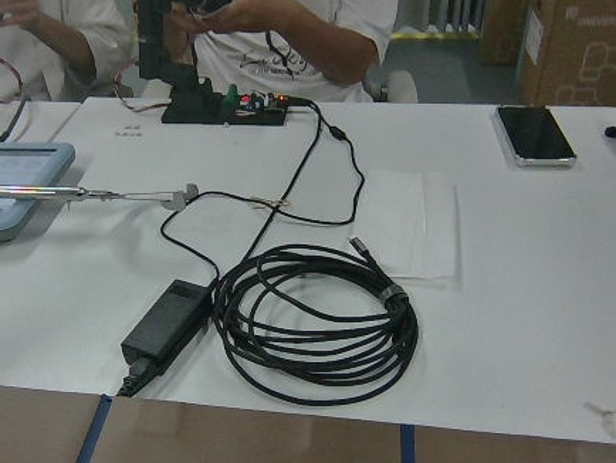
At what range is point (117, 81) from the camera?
1.428m

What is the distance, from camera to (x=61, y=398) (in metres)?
0.513

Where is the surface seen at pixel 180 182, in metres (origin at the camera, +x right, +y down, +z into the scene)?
(-0.176, -0.068, 0.912)

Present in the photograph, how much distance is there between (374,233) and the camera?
808 millimetres

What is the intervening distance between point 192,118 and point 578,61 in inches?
73.06

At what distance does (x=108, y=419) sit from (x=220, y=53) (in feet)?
3.282

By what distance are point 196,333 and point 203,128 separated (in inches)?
17.88

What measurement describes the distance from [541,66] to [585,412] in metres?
2.110

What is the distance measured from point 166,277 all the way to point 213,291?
0.074 m

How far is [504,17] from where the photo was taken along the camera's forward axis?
284.5 cm

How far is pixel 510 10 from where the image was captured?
9.235ft

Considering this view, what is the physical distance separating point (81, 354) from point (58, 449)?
7.43 inches

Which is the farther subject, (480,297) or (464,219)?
(464,219)

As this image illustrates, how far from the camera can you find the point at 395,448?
0.478m

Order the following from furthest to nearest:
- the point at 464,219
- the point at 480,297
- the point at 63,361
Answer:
the point at 464,219 → the point at 480,297 → the point at 63,361

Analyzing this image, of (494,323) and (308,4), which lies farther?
(308,4)

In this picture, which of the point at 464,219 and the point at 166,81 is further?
the point at 166,81

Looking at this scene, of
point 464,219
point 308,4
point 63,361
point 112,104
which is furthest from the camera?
point 308,4

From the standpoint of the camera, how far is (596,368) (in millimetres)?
637

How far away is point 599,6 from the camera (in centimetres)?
233.7

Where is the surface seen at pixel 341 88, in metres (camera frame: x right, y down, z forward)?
(0.067, -0.294, 1.393)

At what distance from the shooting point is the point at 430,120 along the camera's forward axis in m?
1.035

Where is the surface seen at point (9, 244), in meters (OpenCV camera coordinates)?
(-0.374, 0.016, 0.803)
